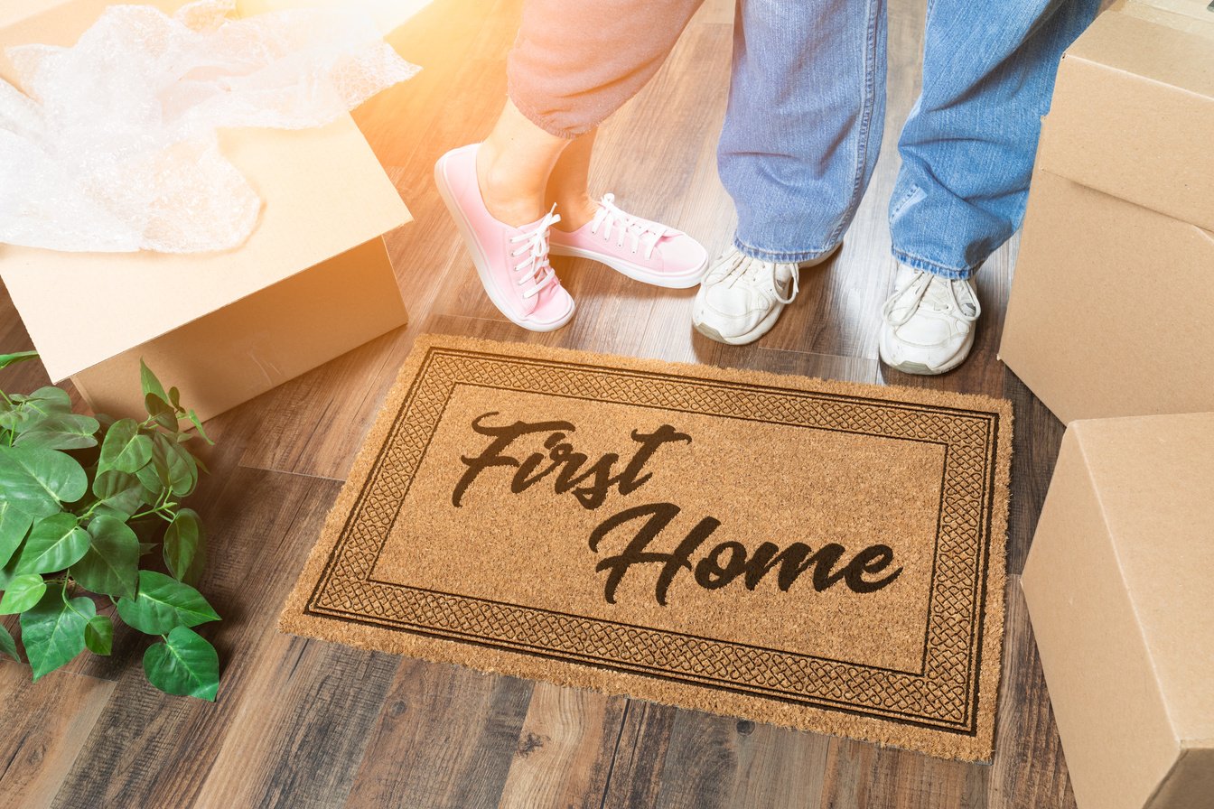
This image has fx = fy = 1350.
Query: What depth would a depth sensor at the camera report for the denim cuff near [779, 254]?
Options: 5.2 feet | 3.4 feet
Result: 5.2 feet
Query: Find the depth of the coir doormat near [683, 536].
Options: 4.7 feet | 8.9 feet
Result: 4.7 feet
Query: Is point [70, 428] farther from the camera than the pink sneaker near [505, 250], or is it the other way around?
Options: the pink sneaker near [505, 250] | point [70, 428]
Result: the pink sneaker near [505, 250]
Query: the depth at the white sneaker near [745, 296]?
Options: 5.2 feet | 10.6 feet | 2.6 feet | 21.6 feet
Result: 5.2 feet
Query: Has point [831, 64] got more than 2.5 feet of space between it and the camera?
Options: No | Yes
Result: Yes
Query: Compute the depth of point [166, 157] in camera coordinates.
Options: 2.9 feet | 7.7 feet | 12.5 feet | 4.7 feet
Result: 4.7 feet
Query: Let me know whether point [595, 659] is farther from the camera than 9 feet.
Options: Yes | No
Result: No
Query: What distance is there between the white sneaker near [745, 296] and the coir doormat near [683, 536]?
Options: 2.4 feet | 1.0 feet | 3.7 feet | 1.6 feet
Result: 1.0 feet
